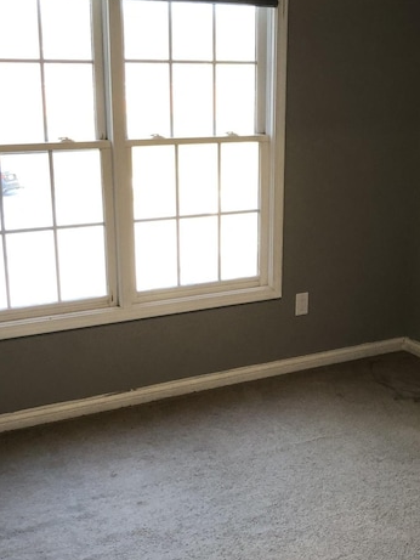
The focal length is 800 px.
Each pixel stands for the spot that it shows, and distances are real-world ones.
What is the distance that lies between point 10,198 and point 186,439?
4.56 ft

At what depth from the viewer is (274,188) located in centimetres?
431

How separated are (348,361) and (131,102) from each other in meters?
2.01

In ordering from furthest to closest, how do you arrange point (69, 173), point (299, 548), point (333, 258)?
point (333, 258) → point (69, 173) → point (299, 548)

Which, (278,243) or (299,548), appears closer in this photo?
(299,548)

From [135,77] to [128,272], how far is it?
94cm

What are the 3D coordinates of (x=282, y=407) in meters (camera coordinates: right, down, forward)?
(0.38, 0.67, 4.15)

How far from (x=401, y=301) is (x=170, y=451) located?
1.97 m

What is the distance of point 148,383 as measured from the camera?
4.23 meters

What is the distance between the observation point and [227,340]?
4402 millimetres

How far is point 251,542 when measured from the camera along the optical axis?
2981 mm

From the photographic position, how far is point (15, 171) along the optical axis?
3.77 metres

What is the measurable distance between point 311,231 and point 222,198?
578 mm

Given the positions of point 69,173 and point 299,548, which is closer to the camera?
point 299,548

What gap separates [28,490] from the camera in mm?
3388

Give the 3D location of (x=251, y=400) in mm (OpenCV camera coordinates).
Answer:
(223, 640, 4233)

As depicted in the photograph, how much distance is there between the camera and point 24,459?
11.9 ft

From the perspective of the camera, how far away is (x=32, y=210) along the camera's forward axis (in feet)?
12.6

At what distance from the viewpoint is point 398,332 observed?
499 cm

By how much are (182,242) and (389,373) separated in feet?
4.77

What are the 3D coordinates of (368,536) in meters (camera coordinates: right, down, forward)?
(0.61, 0.99, 3.01)

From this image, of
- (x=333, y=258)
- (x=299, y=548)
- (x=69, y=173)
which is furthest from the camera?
(x=333, y=258)

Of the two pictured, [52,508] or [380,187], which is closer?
[52,508]
